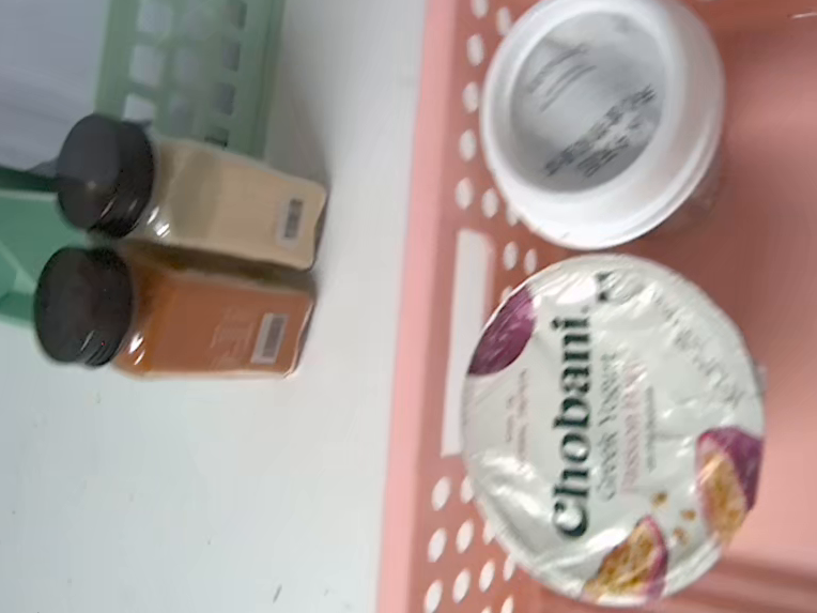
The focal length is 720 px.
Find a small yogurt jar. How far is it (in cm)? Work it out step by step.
Location: (605, 71)
Edge pixels: (481, 115), (722, 115)
Size in the image = 722 - 481 = 241 px
Physical size ≈ 6.7 cm
Depth = focal length · physical size / size in the image = 720 · 6.7 / 241 = 20.0 cm
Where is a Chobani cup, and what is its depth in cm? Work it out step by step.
Location: (613, 379)
Edge pixels: (464, 430), (764, 430)
Size in the image = 764 - 464 = 300 px
Physical size ≈ 8.9 cm
Depth = focal length · physical size / size in the image = 720 · 8.9 / 300 = 21.4 cm
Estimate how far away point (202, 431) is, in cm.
37.4
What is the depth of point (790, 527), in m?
0.23
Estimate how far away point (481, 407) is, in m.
0.23
